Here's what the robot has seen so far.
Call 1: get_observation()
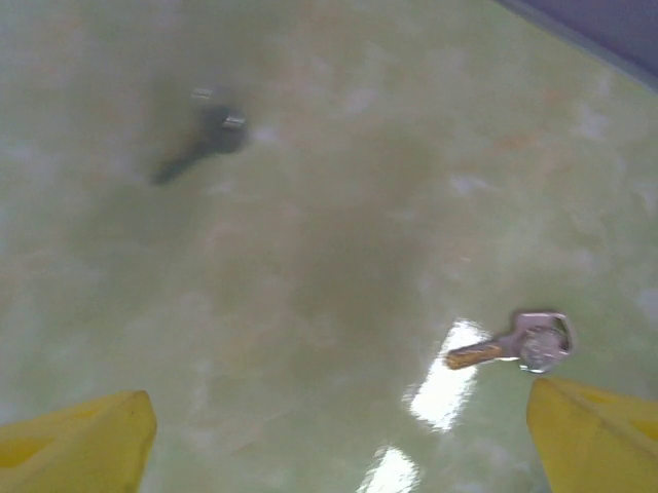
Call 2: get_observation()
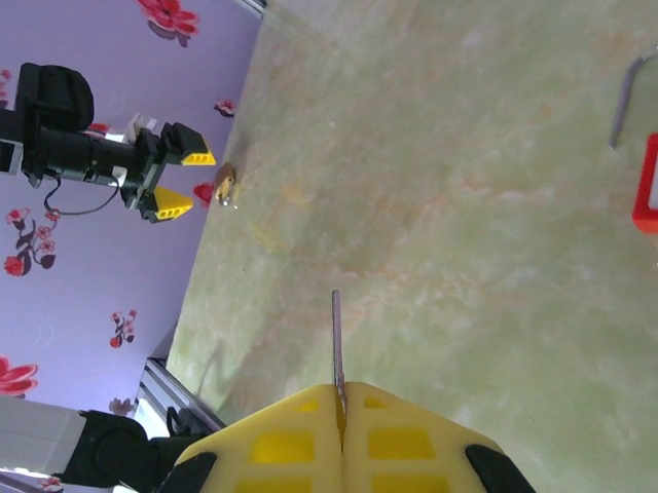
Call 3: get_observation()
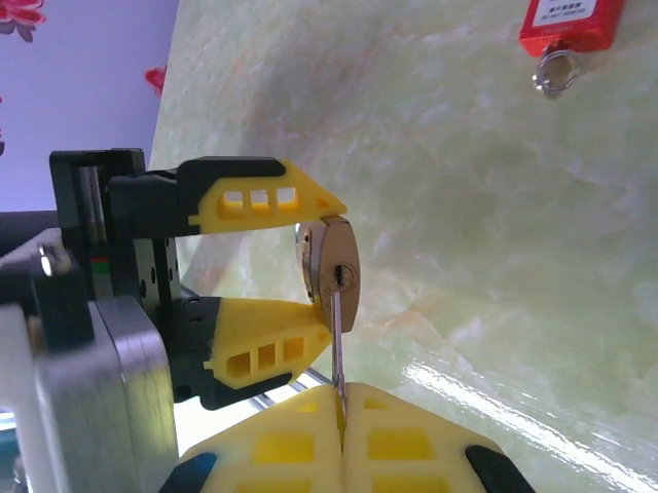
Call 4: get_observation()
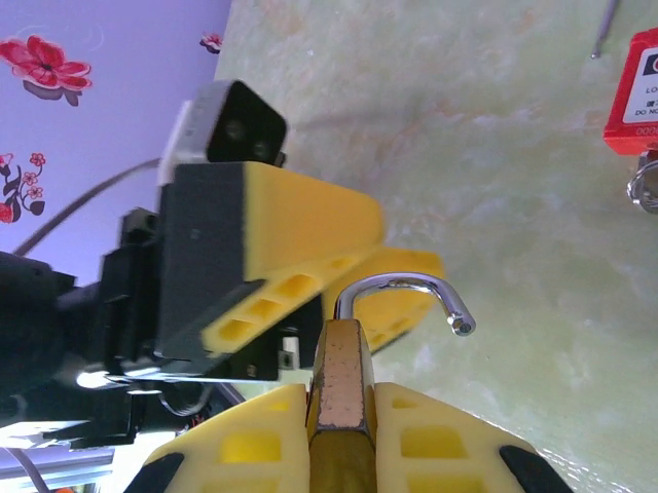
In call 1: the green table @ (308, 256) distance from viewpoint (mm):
165
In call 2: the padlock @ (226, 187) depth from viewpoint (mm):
616
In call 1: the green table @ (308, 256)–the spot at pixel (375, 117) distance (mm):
65
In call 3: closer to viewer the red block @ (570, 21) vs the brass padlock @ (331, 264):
brass padlock
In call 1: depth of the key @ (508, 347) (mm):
165
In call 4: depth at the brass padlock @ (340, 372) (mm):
82
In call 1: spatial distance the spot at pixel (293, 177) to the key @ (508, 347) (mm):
114
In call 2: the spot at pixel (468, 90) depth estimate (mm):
311
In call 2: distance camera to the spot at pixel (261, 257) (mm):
493
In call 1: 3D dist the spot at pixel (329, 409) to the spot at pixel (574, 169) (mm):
144
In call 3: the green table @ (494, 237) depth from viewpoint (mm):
227
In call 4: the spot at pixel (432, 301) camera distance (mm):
158
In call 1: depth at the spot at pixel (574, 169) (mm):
169
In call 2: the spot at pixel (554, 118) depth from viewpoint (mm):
251
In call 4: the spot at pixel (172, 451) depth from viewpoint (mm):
65
